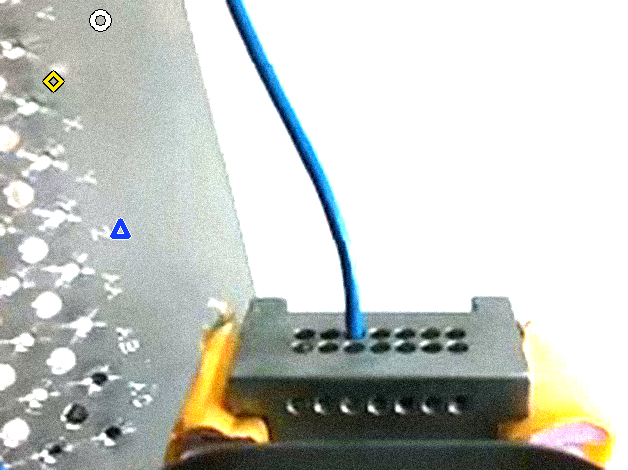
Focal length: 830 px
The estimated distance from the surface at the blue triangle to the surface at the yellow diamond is 0.057 meters.
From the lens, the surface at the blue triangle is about 0.306 meters away.
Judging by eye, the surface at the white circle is 0.309 meters from the camera.
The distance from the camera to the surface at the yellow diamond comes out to 0.304 meters.
